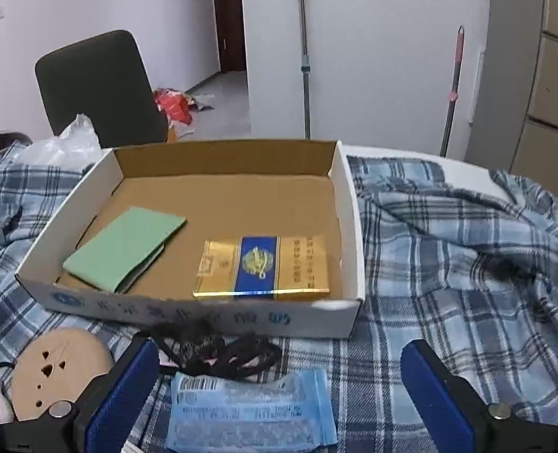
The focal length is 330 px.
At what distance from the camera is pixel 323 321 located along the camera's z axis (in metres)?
0.18

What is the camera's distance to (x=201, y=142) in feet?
1.02

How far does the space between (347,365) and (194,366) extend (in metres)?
0.09

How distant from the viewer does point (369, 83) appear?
1.18 metres

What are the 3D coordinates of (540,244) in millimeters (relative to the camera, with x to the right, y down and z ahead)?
(192, 9, 183)

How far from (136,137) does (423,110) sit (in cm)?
110.4

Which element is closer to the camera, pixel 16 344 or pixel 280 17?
pixel 16 344

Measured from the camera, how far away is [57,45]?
4.720ft

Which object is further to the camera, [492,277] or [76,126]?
[76,126]

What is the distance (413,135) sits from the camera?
1262mm

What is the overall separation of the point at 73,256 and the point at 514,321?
0.35 m

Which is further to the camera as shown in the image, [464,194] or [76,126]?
[76,126]

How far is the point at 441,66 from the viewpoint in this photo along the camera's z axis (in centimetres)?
105.2

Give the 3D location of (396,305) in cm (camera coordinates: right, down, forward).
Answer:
(8.1, 5.3, 21.1)

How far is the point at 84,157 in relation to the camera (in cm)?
36.9

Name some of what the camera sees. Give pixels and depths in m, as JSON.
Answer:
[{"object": "plaid cloth", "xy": [465, 268], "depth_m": 0.223}, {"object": "gold-and-blue carton", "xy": [263, 268], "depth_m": 0.211}, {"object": "blue packet", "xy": [249, 415], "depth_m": 0.128}, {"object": "shallow cardboard box", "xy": [353, 225], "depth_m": 0.209}]

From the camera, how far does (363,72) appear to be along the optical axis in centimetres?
115.8

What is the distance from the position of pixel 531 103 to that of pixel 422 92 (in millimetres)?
545
